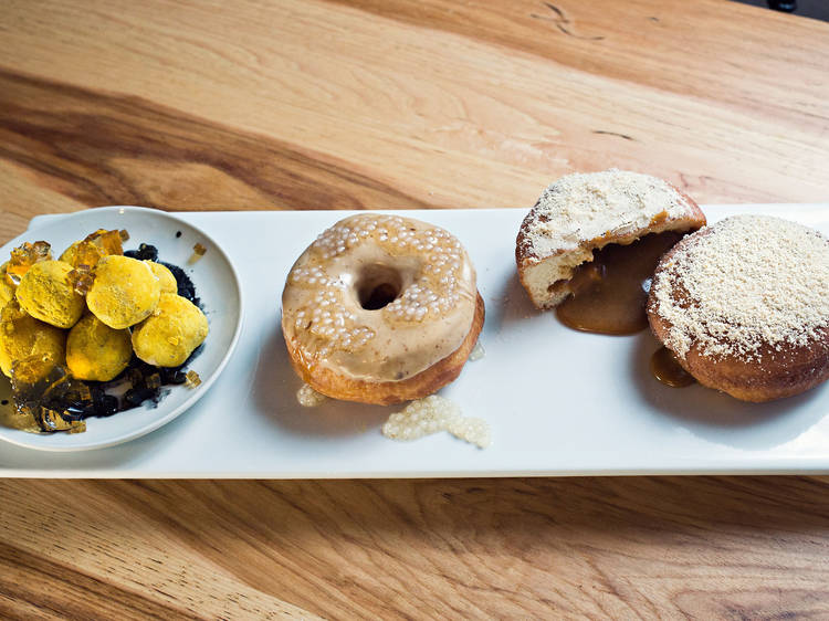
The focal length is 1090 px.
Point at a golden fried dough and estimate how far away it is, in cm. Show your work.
Position in the image: (170, 332)
Endpoints: (140, 358), (197, 306)
Apparent size = √((197 - 140)² + (358 - 306)²) = 77 px
Actual size ≈ 3.4 cm
Distance from the camera = focal length × actual size / apparent size = 1090 × 3.4 / 77 = 48.1 cm
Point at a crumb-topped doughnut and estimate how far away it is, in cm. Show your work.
Position in the image: (381, 308)
Endpoints: (286, 344), (474, 275)
Apparent size = √((474 - 286)² + (344 - 275)²) = 200 px
Actual size ≈ 8.8 cm
Distance from the camera = focal length × actual size / apparent size = 1090 × 8.8 / 200 = 48.0 cm
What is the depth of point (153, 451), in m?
0.481
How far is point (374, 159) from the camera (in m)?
0.636
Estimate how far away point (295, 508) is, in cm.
47.8
